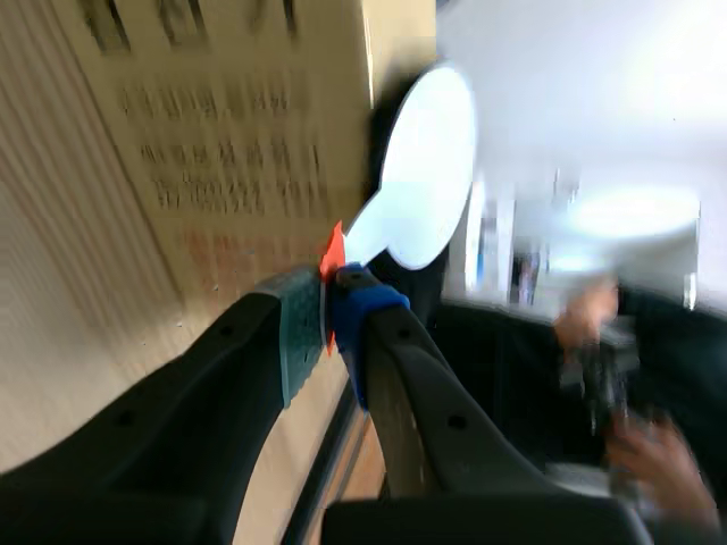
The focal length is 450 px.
1. From this vantage point, how far off is point (394, 342), in cm?
Its depth is about 8.8 cm.
2. In this image, which is closer: point (298, 63) or point (379, 411)?
Closer: point (379, 411)
3. Given point (353, 412) and point (384, 403), return the one farther from the camera.
It would be point (353, 412).
4. 30 cm: is point (2, 135) farther than that from the camera? Reply YES or NO.
NO
5. If you stretched a string from point (379, 411) straight to point (197, 97), how long would it be, in cm?
Somewhere around 11.5 cm.
